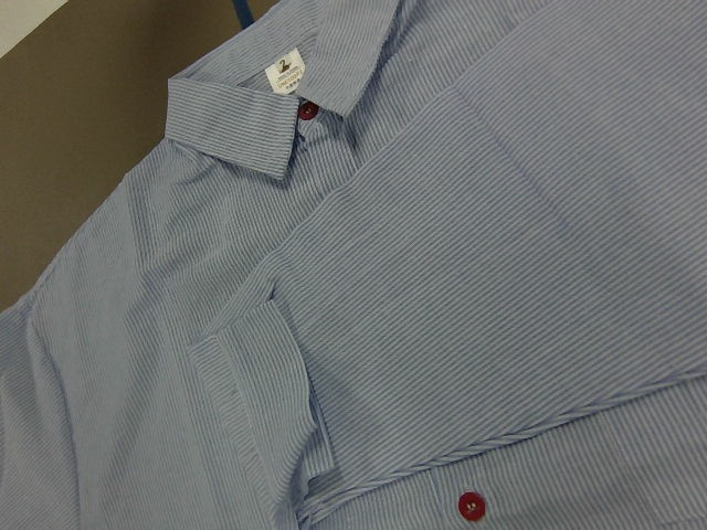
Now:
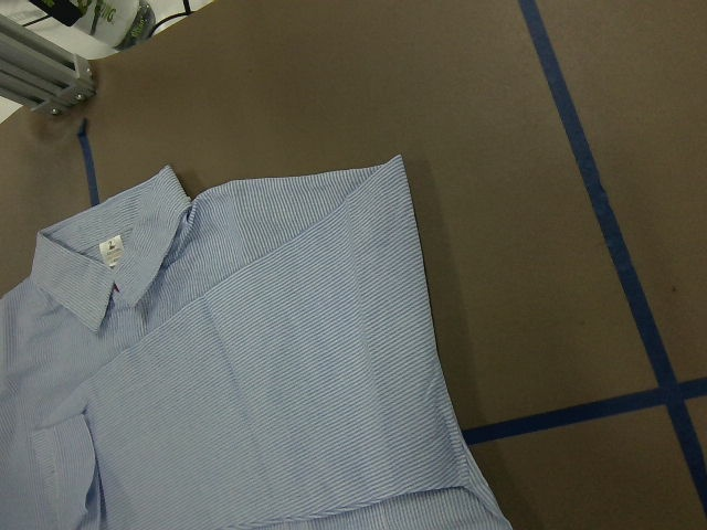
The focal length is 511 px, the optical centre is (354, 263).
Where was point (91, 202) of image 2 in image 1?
[242, 25]
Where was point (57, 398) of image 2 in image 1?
[225, 289]
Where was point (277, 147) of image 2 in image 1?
out of view
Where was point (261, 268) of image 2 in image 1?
[550, 18]
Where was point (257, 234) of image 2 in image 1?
out of view
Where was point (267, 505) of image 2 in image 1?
[644, 360]
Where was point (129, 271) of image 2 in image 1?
[322, 85]
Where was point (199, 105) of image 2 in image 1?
out of view
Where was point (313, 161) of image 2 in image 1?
out of view
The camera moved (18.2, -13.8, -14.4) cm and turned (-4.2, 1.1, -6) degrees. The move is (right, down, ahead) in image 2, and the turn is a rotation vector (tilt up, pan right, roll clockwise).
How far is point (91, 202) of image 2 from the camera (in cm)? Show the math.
Same point in image 1: (242, 25)
Lens distortion: small
Without the rotation = (242, 25) rotated by (4.2, -1.1, 6) degrees = (256, -35)
Shift in y = -35 - 202 = -237 px
Pixels from centre = -35 - 263 = -298 px
Depth = (focal length * move down - pixels from centre * move ahead) / shift = (511 * (-13.8) - (-298) * (-14.4)) / (-237) = (-7051.8 - 4291.2) / (-237) = -11343 / (-237) = 47.9 cm
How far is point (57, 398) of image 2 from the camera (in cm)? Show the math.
Same point in image 1: (225, 289)
Lens distortion: small
Without the rotation = (225, 289) rotated by (4.2, -1.1, 6) degrees = (214, 237)
Shift in y = 237 - 398 = -161 px
Pixels from centre = 237 - 263 = -26 px
Depth = (focal length * move down - pixels from centre * move ahead) / shift = (511 * (-13.8) - (-26) * (-14.4)) / (-161) = (-7051.8 - 374.4) / (-161) = -7426.2 / (-161) = 46.1 cm
